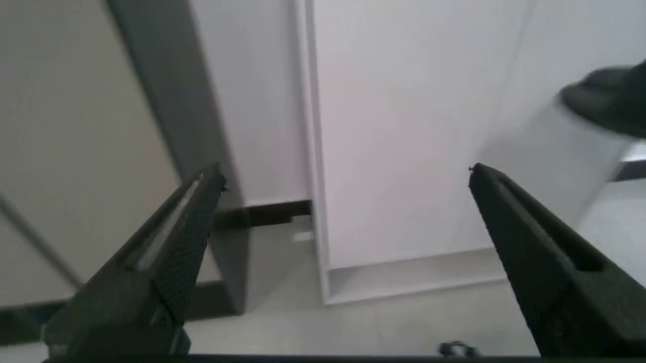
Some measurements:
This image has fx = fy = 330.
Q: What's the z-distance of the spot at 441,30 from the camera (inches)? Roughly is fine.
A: 14 inches
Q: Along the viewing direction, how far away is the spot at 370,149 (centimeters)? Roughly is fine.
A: 45 centimeters
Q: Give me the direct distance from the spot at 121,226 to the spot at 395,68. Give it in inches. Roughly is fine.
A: 17 inches
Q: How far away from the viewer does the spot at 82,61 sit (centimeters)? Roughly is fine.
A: 32 centimeters
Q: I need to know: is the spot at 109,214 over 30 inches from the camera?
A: no
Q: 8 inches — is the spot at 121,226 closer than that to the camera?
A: no
